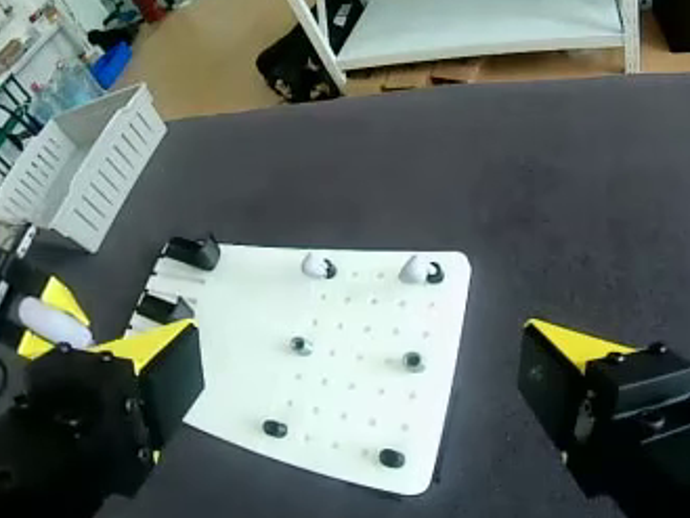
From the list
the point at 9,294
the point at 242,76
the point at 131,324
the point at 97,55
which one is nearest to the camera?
the point at 9,294

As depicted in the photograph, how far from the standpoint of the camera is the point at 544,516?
0.630 ft

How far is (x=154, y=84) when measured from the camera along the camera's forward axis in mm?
2749

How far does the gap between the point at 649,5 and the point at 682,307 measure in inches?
70.76

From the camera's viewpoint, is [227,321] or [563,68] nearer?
[227,321]

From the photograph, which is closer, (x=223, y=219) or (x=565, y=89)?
(x=565, y=89)

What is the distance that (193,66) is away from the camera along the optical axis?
259.8 cm

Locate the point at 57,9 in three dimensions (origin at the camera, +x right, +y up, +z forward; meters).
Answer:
(-2.762, 2.139, 3.007)

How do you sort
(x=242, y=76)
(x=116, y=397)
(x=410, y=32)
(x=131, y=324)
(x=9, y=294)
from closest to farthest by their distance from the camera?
(x=116, y=397) < (x=9, y=294) < (x=131, y=324) < (x=410, y=32) < (x=242, y=76)

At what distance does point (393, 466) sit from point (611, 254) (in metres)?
0.18

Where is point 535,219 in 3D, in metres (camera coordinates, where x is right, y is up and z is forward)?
(0.130, 0.024, 0.284)

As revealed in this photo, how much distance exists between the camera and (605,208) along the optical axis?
262 millimetres

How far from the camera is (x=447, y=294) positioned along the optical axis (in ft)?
0.92

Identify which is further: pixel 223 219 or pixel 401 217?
pixel 223 219

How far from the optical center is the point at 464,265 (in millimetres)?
285

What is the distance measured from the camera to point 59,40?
316.2cm

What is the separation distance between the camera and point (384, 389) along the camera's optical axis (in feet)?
0.87

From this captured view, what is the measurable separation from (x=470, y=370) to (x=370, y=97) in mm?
295

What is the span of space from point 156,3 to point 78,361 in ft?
15.15

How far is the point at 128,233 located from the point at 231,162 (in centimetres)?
15.8

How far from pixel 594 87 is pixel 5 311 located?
530mm

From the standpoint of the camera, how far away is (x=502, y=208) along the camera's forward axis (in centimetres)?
29.9

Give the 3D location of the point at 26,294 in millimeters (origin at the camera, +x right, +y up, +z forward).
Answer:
(-260, -43, 296)
